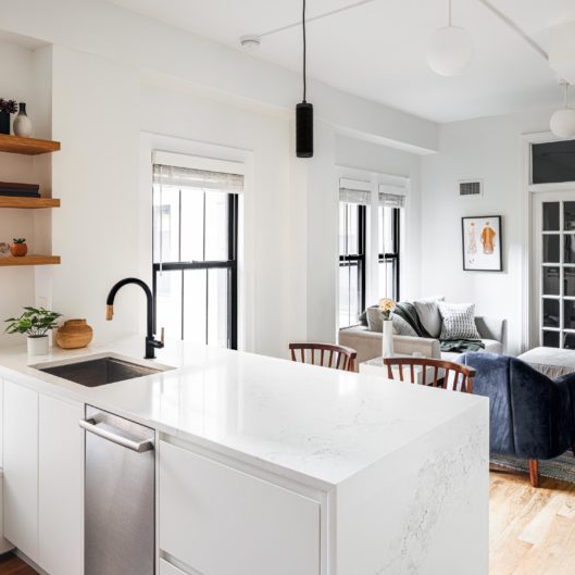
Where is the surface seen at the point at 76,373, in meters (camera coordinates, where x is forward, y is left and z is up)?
(2.73, 1.01, -0.41)

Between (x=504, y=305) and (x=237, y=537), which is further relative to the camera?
(x=504, y=305)

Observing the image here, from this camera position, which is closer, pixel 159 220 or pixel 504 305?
pixel 159 220

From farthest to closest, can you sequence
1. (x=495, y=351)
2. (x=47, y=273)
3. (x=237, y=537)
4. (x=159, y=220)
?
(x=495, y=351) → (x=159, y=220) → (x=47, y=273) → (x=237, y=537)

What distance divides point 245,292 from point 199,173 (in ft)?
3.17

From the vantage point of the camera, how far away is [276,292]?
456cm

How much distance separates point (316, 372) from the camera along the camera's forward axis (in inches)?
92.7

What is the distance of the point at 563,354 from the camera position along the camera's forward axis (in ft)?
16.1

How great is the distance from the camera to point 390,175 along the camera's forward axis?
614cm

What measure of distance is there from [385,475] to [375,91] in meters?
4.25

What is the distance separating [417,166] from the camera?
663 centimetres

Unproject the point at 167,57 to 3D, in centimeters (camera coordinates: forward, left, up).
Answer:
(351, 74, 143)

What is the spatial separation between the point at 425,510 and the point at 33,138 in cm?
256

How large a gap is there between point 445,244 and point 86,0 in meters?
4.64

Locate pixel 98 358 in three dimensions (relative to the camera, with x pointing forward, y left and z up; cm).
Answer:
(278, 92, -34)

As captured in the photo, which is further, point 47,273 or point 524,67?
point 524,67

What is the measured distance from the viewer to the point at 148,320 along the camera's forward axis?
8.63ft

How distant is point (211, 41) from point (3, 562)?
320cm

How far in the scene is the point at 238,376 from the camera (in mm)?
2288

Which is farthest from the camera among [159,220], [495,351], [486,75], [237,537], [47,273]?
[495,351]

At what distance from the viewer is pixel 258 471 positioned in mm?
1416

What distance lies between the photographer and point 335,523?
1241 millimetres

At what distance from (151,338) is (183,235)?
58.5 inches
